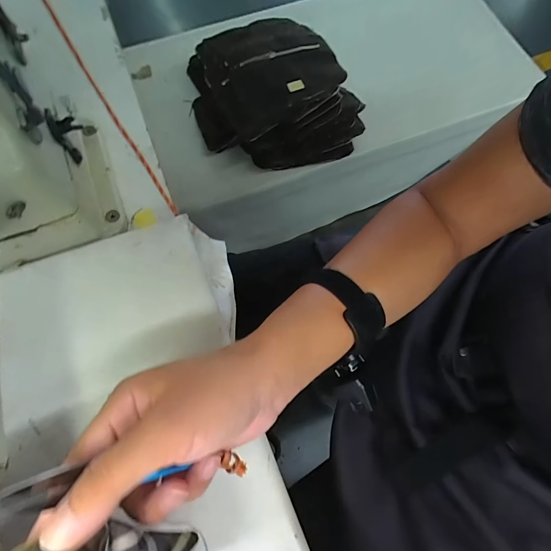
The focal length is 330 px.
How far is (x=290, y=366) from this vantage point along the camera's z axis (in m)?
0.208

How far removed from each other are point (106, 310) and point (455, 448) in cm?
37.7

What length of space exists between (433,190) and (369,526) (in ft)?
1.208

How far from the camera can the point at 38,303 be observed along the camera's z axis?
0.989 ft

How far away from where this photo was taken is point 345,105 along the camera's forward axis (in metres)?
0.580

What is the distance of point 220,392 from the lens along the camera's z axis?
6.76 inches

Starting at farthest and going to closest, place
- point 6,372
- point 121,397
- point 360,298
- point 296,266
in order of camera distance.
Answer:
point 296,266 → point 6,372 → point 360,298 → point 121,397

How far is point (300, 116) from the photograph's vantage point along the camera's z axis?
22.40 inches

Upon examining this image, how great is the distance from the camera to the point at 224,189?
60.4 cm

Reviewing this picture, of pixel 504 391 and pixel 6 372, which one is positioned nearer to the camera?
pixel 6 372

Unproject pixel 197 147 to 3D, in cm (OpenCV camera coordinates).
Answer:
(-14.6, -24.0, 61.0)

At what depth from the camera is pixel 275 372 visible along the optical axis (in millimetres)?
199

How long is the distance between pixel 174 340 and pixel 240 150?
0.406 metres

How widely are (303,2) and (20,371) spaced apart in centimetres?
85.8

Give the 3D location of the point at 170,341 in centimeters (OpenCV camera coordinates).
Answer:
(-9.4, 5.9, 29.0)

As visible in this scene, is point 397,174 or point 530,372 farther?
point 397,174

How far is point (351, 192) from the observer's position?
0.772 m

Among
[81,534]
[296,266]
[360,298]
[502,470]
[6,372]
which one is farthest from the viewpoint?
[296,266]

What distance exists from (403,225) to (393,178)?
0.558 m

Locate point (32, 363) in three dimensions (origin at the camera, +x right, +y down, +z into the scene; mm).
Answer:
(-215, 78, 288)

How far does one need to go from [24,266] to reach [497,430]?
0.496 m

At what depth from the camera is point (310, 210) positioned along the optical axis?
0.773m

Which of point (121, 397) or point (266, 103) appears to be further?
point (266, 103)
